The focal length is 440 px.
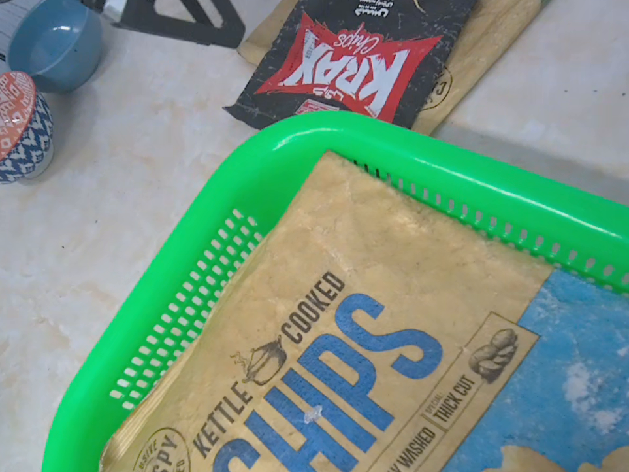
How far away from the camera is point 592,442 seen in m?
0.150

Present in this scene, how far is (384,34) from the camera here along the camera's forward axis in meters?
0.365

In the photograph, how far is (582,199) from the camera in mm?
192

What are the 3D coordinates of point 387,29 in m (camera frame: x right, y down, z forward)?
(0.053, -0.142, 0.366)

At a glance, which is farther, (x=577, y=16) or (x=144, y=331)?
(x=577, y=16)

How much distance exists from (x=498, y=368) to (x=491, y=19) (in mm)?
261

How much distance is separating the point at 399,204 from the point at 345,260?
3.8 cm

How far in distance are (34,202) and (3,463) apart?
24.5 centimetres

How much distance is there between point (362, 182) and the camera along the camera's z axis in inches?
9.36

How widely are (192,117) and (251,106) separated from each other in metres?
0.072

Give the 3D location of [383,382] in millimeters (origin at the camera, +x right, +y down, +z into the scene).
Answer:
(29, 59, 183)

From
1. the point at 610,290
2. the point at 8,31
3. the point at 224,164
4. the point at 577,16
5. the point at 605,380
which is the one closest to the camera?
the point at 605,380

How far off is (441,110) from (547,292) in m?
0.178

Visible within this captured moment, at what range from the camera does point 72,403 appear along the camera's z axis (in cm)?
22.2

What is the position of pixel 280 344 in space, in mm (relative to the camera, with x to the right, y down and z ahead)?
(-17, 49, 206)

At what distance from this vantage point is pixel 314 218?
23.6 cm

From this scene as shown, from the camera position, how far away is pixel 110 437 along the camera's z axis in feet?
0.747

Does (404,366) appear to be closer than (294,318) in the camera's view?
Yes

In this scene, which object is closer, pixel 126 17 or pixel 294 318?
pixel 294 318

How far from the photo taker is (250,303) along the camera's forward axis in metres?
0.225

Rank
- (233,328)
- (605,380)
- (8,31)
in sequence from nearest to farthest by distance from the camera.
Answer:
1. (605,380)
2. (233,328)
3. (8,31)

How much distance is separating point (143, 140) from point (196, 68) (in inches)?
3.37

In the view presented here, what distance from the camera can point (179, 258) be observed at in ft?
0.809
